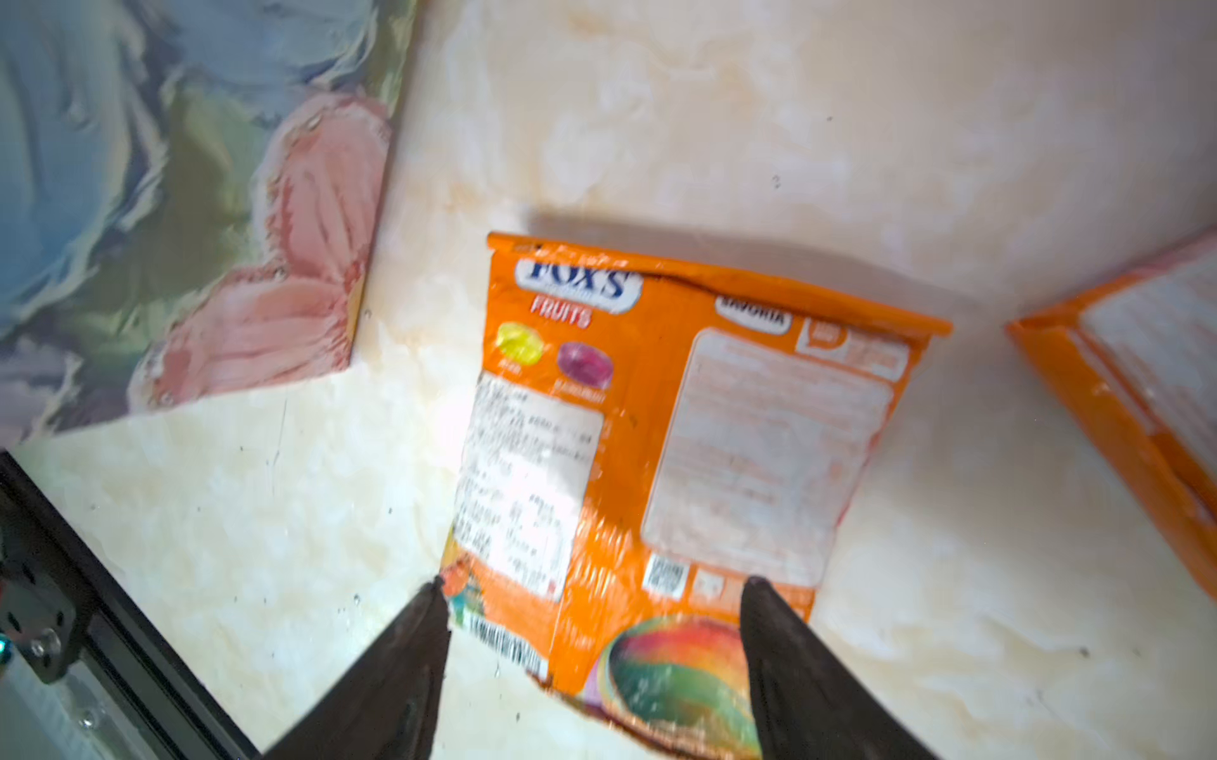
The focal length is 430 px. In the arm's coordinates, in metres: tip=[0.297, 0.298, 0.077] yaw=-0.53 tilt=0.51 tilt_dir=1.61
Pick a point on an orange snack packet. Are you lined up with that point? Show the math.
Orange snack packet: at (691, 394)
Where the gripper would land: (619, 536)
Offset right in the image ≈ 0.020 m
Offset up in the image ≈ 0.041 m
Image right, in the arm's axes = (cos(yaw), sin(yaw)) = (cos(-0.53), sin(-0.53)) = (0.863, -0.506)
Image up, in the arm's axes = (-sin(yaw), cos(yaw)) = (0.506, 0.863)
Move = offset right * image right + offset up * image up = 0.020 * (0.863, -0.506) + 0.041 * (0.506, 0.863) = (0.038, 0.025) m
New position = tip + move = (0.297, 0.298) + (0.038, 0.025) = (0.335, 0.323) m
Distance to move = sqrt(0.038^2 + 0.025^2) = 0.045 m
Lined up (within 0.02 m)? 0.045 >= 0.02, so no
